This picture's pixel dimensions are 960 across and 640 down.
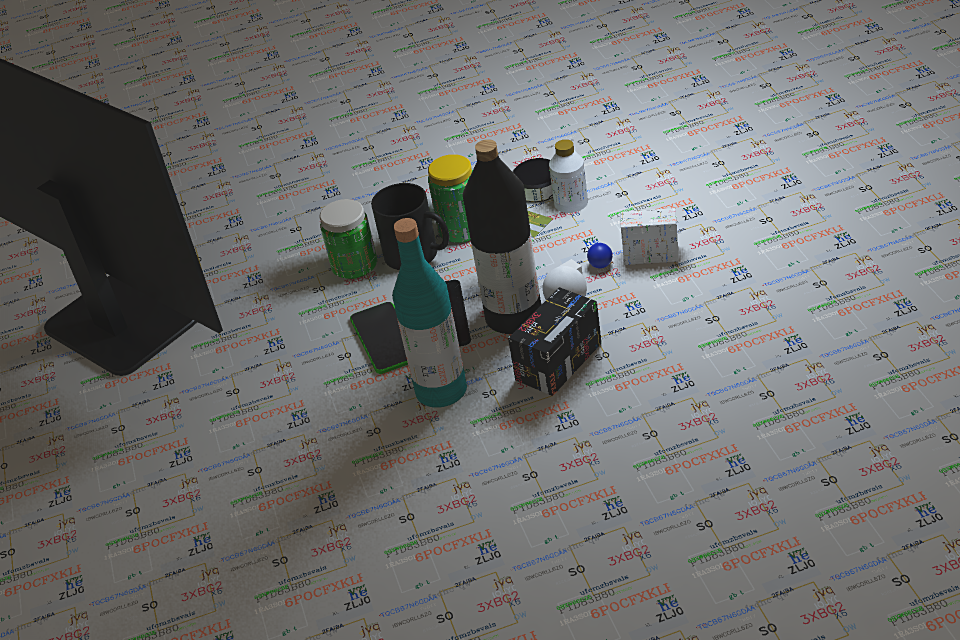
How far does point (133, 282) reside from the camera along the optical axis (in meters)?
2.109

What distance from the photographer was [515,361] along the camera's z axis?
199.9 cm

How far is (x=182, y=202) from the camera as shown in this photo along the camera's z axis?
2488 millimetres

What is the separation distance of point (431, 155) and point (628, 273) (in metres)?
0.497

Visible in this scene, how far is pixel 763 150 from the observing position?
2363 millimetres

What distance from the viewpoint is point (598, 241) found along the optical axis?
7.356ft

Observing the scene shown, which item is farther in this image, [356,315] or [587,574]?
[356,315]

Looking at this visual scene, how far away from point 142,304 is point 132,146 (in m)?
0.482

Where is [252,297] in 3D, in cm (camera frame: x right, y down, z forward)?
(-36.5, -3.6, 225.8)

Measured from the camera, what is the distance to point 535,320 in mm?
1994

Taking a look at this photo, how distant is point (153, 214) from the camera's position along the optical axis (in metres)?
1.921

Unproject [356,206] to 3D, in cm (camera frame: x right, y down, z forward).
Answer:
(-19.4, -17.9, 221.5)

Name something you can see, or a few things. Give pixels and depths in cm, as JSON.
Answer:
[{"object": "mug", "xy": [401, 207], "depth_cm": 227.7}, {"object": "bottle", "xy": [426, 324], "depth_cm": 190.6}]

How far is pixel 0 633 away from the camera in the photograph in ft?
5.943

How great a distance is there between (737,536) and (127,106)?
5.196ft

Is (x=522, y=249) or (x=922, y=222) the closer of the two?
(x=522, y=249)

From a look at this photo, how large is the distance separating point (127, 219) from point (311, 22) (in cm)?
105.3

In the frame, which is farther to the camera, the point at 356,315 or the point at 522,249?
the point at 356,315
